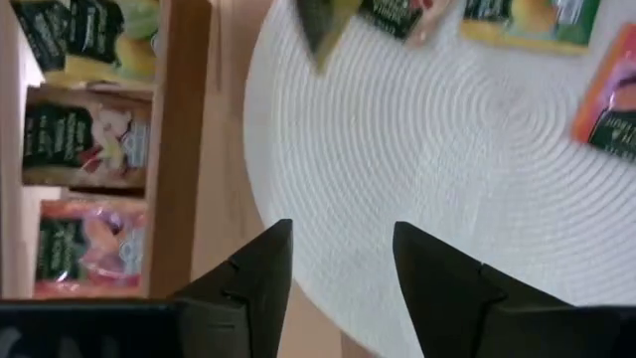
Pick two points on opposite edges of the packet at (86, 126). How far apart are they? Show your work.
Physical size ~ 6.6 cm
Edges: (84, 186), (88, 91)
Size in pixels = sqrt((88 - 84)**2 + (186 - 91)**2) = 95 px
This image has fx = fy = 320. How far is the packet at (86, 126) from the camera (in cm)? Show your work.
Depth = focal length * physical size / size in pixels = 320 * 6.6 / 95 = 22.2 cm
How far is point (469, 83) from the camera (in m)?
0.211
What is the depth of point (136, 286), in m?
0.227
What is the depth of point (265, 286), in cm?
6.8
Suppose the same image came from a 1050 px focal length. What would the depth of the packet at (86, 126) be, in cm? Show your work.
Depth = focal length * physical size / size in pixels = 1050 * 6.6 / 95 = 72.9 cm
